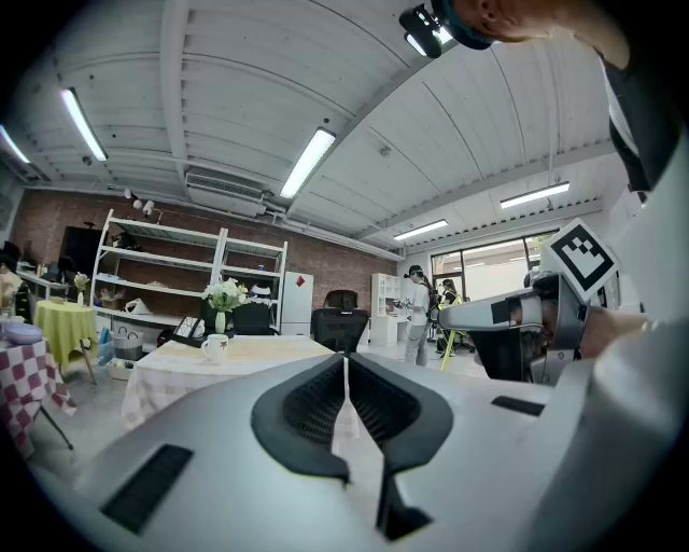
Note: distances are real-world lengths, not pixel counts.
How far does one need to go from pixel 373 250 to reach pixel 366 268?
556 mm

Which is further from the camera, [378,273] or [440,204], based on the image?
[378,273]

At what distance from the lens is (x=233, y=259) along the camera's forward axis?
257.9cm

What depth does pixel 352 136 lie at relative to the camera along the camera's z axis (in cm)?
136.7

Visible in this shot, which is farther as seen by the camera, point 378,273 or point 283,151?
point 378,273

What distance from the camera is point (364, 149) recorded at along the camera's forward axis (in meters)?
1.721

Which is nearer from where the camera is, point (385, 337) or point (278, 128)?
point (278, 128)

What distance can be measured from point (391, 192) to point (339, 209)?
3.599 ft

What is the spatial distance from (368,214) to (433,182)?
4.661 feet

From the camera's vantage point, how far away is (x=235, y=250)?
2593mm

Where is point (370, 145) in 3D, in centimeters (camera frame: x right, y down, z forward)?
(32.3, -157.5, 164.7)

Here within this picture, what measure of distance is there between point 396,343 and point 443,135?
424.5 centimetres

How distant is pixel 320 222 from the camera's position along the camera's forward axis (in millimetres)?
3709

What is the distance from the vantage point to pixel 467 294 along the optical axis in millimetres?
3669

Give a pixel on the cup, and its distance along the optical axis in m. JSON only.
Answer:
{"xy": [215, 346], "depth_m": 0.463}

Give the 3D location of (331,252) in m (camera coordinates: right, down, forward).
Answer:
(-0.318, -0.541, 3.903)

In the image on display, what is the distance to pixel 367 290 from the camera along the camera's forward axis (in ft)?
14.696

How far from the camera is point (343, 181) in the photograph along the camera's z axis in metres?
2.349
